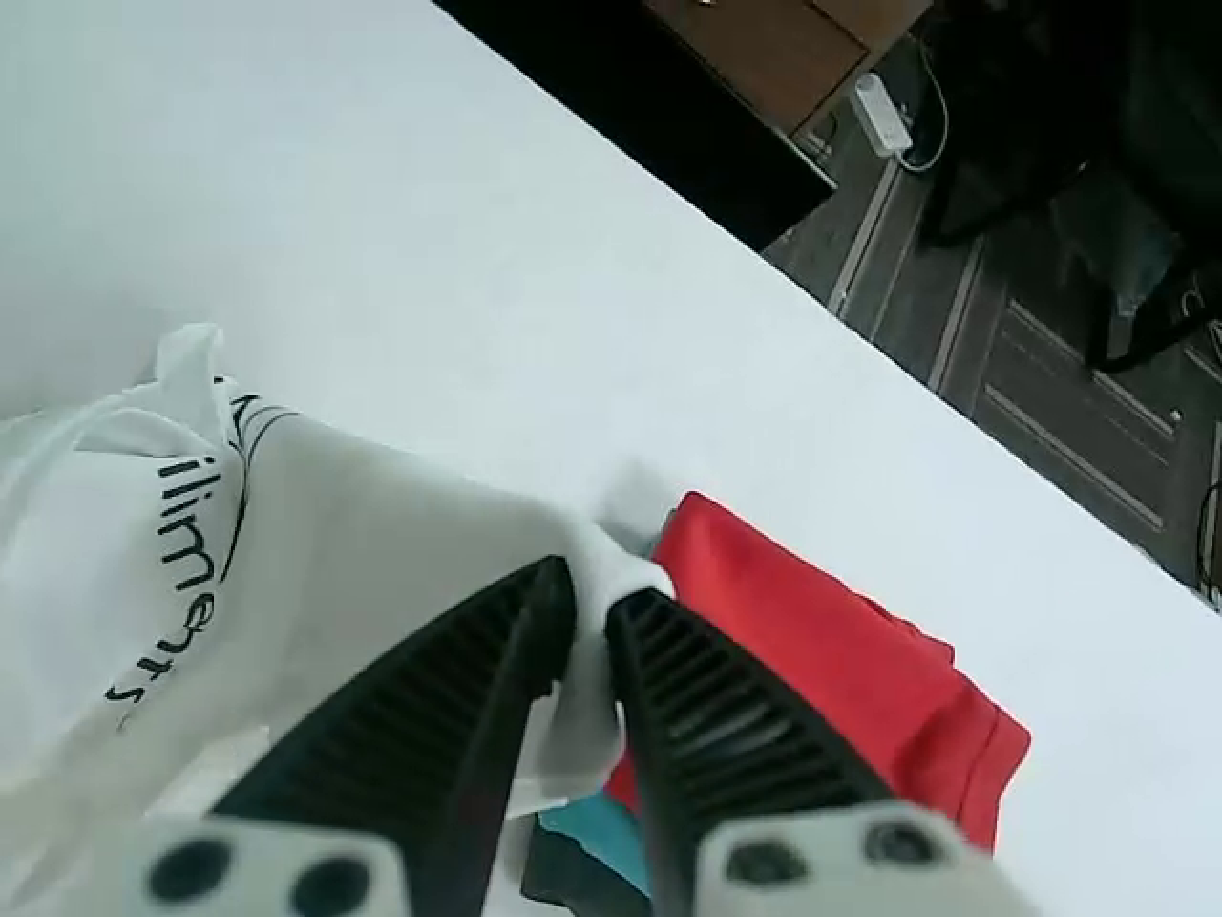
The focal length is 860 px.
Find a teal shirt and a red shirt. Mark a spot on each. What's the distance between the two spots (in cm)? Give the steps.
Teal shirt: at (583, 824), depth ≈ 30.3 cm
Red shirt: at (823, 648), depth ≈ 35.3 cm
Offset across the image ≈ 10.8 cm
Depth offset = 35.3 − 30.3 = 5.0 cm
Distance = √(offset across the image² + depth offset²) = √(10.8² + 5.0²) = 11.9 cm
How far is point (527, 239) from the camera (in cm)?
42.4
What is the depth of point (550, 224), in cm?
43.3
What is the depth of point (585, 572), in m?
0.144
